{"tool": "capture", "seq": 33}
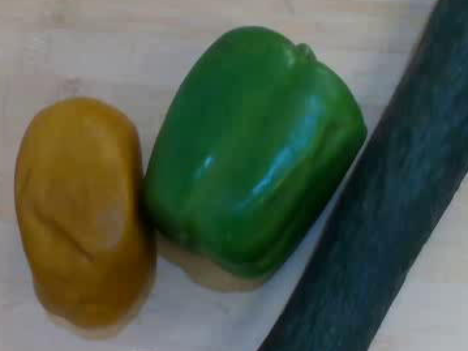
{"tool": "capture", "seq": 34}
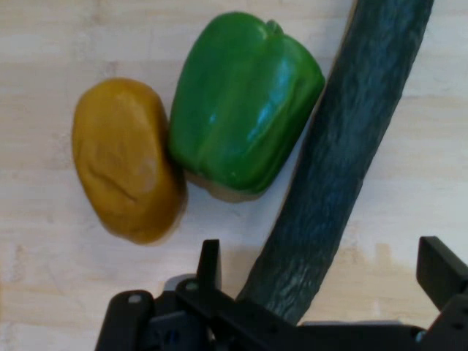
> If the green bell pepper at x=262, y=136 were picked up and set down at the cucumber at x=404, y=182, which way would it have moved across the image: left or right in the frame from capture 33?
right
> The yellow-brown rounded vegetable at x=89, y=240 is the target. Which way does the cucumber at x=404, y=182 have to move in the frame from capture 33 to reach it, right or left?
left
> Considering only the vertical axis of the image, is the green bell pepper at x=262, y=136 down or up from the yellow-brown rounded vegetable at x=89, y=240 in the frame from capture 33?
up
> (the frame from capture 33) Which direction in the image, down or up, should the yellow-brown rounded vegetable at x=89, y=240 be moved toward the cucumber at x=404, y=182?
up
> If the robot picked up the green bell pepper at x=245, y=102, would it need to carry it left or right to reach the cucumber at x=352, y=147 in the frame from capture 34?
right
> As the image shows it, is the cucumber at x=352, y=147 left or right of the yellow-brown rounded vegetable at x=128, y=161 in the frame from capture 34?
right
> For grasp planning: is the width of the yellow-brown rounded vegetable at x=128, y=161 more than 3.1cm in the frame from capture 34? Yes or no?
yes
